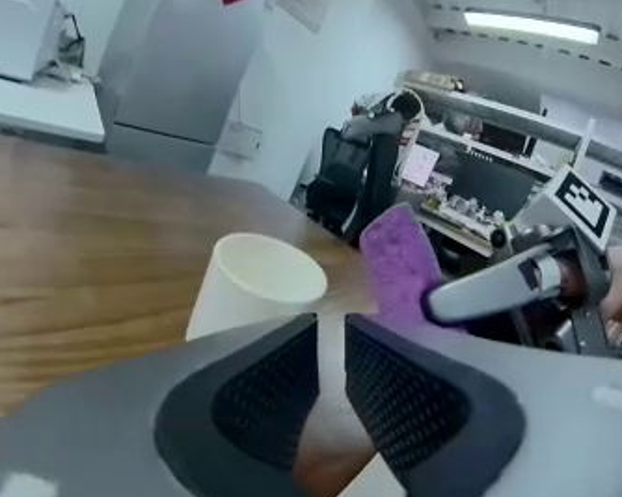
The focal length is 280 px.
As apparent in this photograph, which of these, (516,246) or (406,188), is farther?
(406,188)

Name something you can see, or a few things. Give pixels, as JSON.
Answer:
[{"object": "mug", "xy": [256, 283]}]

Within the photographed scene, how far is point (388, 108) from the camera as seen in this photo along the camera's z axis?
1.123m

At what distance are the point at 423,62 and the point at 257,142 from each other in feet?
8.689

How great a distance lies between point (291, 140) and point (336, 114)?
54.0cm

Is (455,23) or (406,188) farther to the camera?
(455,23)

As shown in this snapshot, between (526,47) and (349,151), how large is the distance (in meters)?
2.708

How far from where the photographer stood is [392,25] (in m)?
2.175

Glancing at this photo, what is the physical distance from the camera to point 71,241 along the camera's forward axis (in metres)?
0.251

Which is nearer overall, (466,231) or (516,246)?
(516,246)

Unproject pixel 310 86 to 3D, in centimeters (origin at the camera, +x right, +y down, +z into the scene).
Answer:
(-1.8, -123.0, 190.8)

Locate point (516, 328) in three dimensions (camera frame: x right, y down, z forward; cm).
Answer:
(16.2, 7.2, 19.9)

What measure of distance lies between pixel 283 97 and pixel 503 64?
2894 millimetres

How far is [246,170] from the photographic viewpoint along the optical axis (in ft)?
6.432

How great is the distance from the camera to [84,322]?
192 mm

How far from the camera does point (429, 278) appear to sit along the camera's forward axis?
0.180 metres

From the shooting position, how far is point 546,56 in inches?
83.73

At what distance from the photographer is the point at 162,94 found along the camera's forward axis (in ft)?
3.164
